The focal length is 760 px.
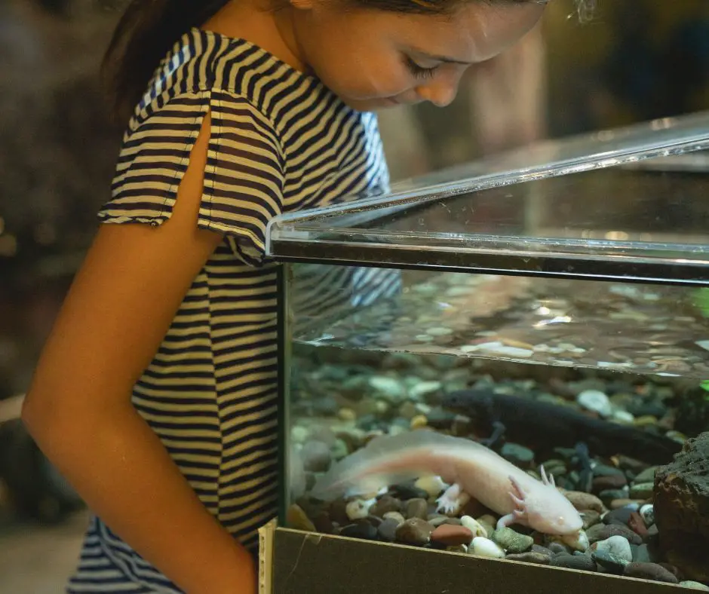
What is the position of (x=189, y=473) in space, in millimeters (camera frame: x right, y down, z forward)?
(-160, 171, 734)

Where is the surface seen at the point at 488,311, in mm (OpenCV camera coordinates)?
(126, 14, 712)

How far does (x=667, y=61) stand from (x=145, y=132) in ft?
6.38

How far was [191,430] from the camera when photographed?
72cm

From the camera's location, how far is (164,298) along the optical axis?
0.63 meters

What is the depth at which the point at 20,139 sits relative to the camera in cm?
138

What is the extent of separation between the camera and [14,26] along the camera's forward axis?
1.35 meters

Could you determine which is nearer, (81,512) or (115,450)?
(115,450)

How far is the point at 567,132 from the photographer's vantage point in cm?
220

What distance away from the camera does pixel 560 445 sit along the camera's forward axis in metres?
0.67

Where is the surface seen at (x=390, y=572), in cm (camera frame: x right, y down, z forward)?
(3, 22, 60)

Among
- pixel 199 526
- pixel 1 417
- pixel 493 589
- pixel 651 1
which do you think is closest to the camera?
pixel 493 589

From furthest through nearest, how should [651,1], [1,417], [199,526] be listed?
[651,1]
[1,417]
[199,526]

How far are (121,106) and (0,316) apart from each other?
2.43 ft

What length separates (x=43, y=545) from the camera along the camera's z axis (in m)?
1.56

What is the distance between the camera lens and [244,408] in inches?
28.0

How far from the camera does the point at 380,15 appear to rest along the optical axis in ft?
2.19

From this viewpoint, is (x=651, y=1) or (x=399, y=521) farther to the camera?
(x=651, y=1)

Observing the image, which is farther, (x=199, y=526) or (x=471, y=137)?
(x=471, y=137)

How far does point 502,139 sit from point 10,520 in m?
1.64

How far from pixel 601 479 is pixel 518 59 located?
1.76 m

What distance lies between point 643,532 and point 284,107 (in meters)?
0.49
